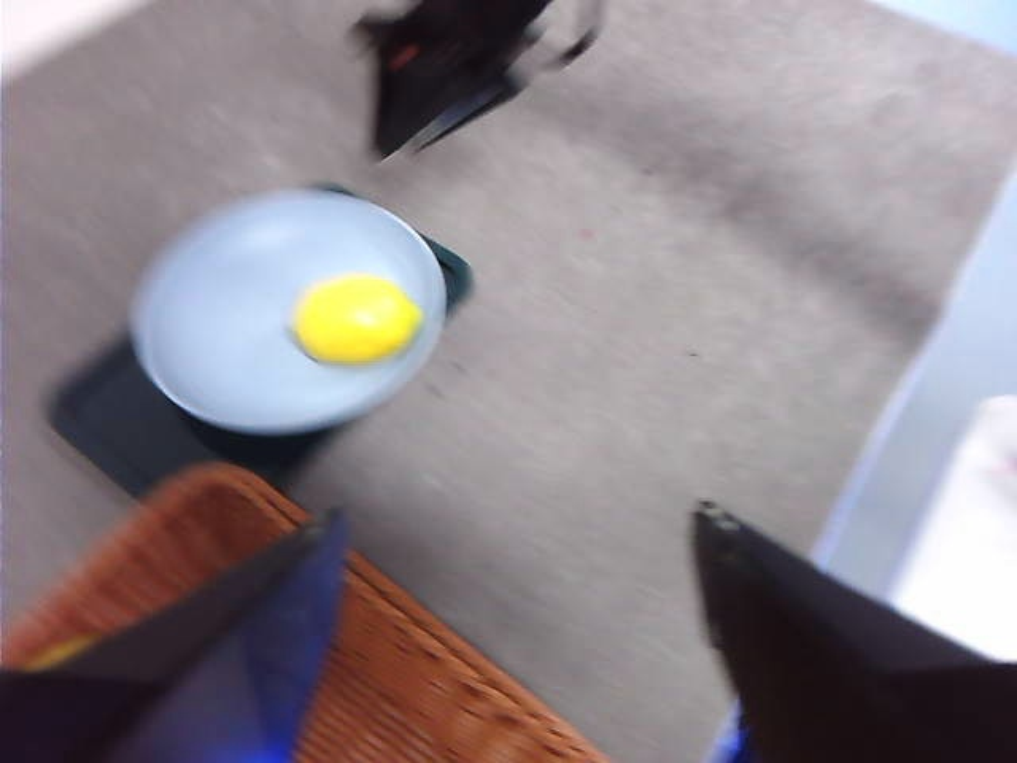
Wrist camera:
The physical width of the lemon seen at (358, 318) comes out to 3.2 inches.
Of the plate seen at (215, 352) and the wicker basket seen at (177, 580), the one in front from the camera's view is the wicker basket.
The lemon seen at (358, 318) is at a depth of 17.8 inches.
